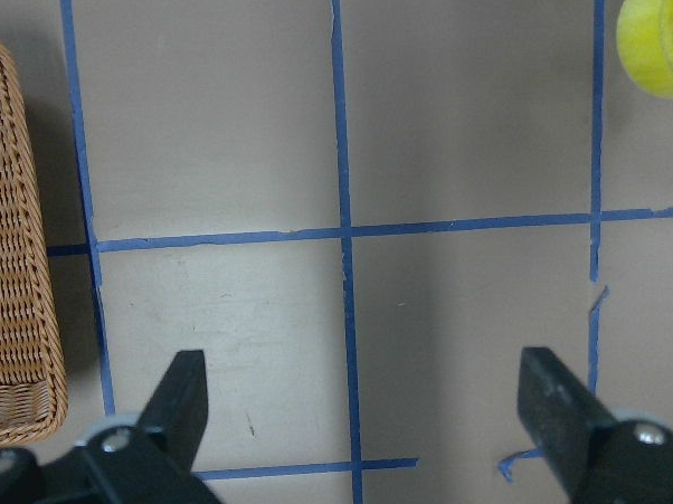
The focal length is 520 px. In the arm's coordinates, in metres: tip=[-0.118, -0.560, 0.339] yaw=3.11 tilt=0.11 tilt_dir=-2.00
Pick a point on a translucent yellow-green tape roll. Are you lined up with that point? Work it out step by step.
Translucent yellow-green tape roll: at (644, 35)
Where the gripper would land: (329, 238)
Offset right in the image ≈ 0.231 m
Offset up in the image ≈ 0.159 m
Image right, in the arm's axes = (cos(yaw), sin(yaw)) = (cos(3.11), sin(3.11)) = (-1.000, 0.032)
Image up, in the arm's axes = (-sin(yaw), cos(yaw)) = (-0.032, -1.000)
Move = offset right * image right + offset up * image up = 0.231 * (-1.000, 0.032) + 0.159 * (-0.032, -1.000) = (-0.236, -0.152) m
Target = tip + move = (-0.118, -0.560) + (-0.236, -0.152) = (-0.354, -0.712) m
Distance to move = sqrt((-0.236)^2 + (-0.152)^2) = 0.281 m
Lined up (within 0.02 m)? 0.281 >= 0.02, so no
